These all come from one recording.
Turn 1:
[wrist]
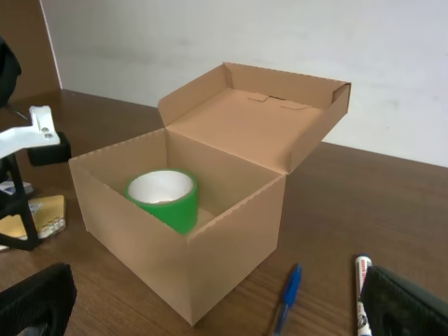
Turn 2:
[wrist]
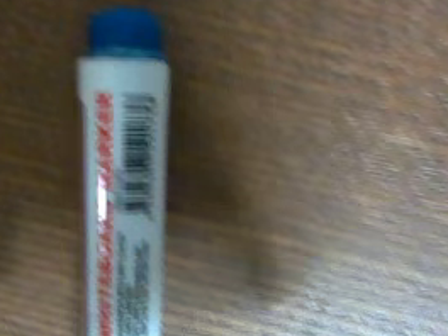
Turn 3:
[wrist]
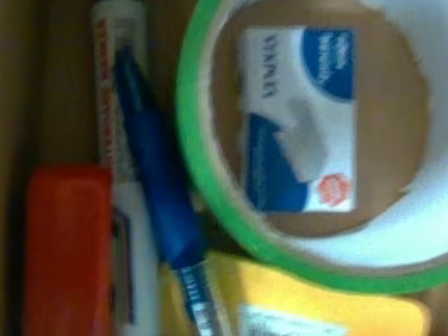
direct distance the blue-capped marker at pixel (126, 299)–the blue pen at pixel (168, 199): 3 centimetres
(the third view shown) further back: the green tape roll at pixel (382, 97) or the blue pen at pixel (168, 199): the green tape roll
